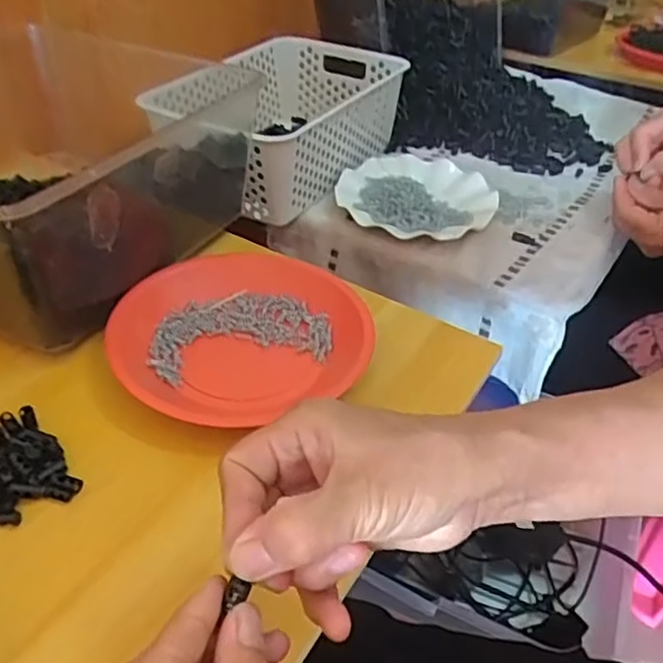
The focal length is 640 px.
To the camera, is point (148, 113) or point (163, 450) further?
point (148, 113)

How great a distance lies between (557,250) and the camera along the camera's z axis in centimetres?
69.4

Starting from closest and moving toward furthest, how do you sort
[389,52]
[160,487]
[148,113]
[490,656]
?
[160,487] < [490,656] < [148,113] < [389,52]

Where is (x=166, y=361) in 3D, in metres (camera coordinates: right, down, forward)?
(-0.125, 0.022, 0.483)

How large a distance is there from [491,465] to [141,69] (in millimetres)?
568

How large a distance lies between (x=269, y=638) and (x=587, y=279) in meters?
0.54

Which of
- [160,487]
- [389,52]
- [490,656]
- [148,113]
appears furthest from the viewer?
[389,52]

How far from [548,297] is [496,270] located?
0.195ft

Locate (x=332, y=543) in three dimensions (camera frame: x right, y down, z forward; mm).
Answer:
(0, 80, 241)

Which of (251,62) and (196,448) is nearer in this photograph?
(196,448)

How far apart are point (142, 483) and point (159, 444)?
0.03 m

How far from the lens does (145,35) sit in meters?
1.14

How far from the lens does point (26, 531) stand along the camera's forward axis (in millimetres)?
374

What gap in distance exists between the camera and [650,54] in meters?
1.16

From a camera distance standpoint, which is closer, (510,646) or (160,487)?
(160,487)

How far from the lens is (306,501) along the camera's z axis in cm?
24.5

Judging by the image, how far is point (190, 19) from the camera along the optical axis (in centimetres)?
111.0

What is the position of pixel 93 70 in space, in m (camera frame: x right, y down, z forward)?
(-0.248, -0.271, 0.665)

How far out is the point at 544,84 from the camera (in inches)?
42.14

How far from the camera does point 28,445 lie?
0.41 metres

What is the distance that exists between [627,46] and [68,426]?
1.24 m

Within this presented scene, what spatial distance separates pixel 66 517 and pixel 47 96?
50.2cm

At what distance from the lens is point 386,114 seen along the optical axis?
0.86 meters
